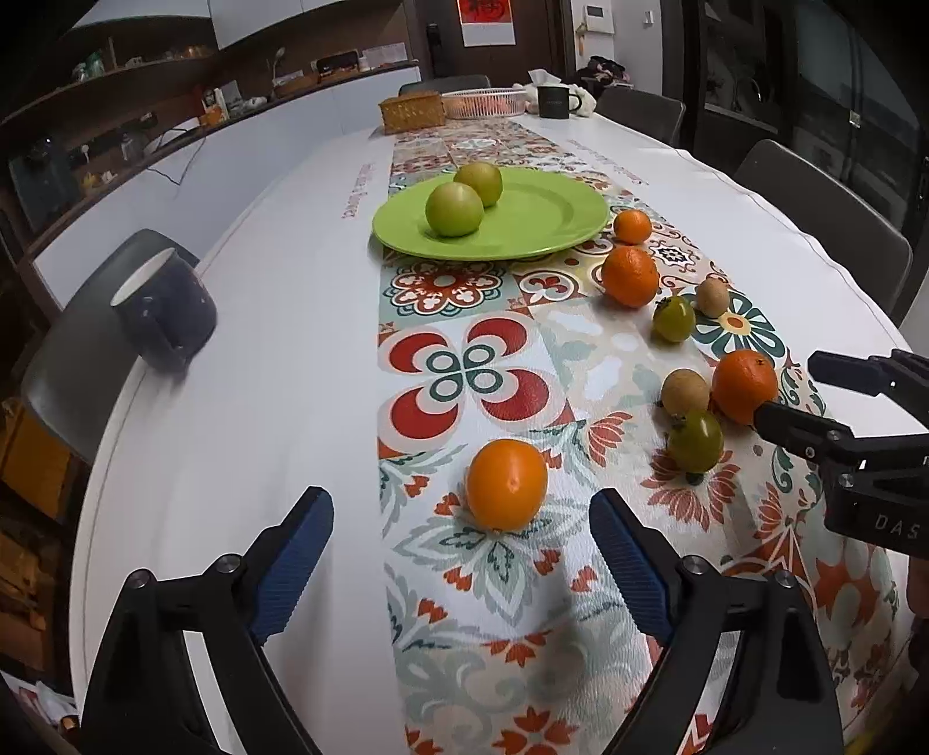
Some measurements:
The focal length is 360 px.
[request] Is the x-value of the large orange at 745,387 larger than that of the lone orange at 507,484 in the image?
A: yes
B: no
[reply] A
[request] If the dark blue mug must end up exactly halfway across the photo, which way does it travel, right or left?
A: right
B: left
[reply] A
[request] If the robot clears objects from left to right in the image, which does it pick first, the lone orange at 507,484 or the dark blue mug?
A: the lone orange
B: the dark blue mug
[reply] B
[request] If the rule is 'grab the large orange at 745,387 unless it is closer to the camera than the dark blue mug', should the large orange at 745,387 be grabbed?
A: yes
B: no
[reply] B
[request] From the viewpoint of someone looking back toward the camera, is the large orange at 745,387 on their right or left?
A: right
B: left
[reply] B
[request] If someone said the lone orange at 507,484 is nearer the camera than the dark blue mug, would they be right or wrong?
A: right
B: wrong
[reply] A
